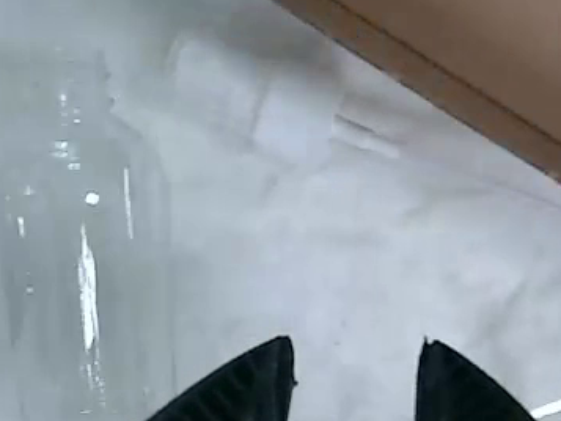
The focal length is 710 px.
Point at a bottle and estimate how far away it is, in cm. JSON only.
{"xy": [82, 187], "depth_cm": 19.2}
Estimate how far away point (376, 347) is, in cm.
21.2
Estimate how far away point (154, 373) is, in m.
0.215
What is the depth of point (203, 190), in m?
0.193
